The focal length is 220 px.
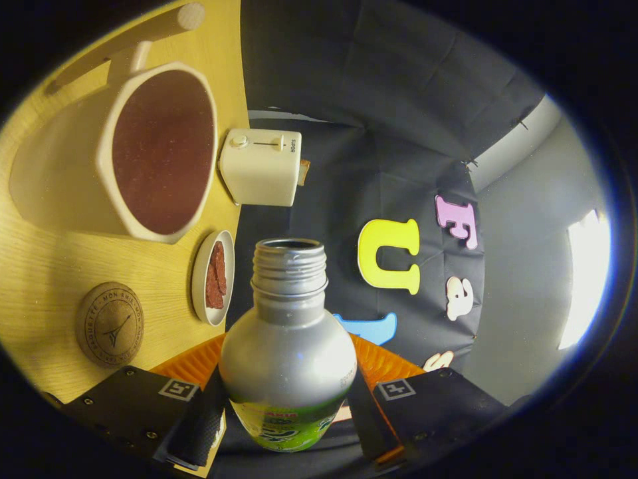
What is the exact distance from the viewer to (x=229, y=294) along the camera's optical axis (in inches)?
16.43

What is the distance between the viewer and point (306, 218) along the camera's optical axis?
2.459 ft

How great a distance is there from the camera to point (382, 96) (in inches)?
29.92

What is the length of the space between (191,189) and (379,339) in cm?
82.8

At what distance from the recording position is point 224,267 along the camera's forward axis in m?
0.391

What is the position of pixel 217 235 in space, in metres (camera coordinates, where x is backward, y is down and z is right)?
(-0.316, -0.008, -0.158)

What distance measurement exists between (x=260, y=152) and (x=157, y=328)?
0.361 metres

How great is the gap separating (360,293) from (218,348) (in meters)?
0.685

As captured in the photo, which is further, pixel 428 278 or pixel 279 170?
pixel 428 278

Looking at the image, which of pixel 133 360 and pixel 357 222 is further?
pixel 357 222

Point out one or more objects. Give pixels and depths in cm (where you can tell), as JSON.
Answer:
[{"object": "cup", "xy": [119, 159]}, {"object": "bottle", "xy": [287, 346], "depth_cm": 7.6}]

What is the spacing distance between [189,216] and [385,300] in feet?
2.610

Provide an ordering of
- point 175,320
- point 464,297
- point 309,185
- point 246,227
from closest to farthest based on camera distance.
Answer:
point 175,320
point 246,227
point 309,185
point 464,297

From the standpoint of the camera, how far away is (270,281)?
0.262 ft

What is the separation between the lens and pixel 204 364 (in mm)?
80

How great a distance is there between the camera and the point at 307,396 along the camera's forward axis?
67 mm

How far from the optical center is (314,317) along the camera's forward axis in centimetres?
8.6

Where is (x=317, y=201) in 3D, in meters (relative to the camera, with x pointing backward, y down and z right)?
(-0.782, -0.159, -0.003)
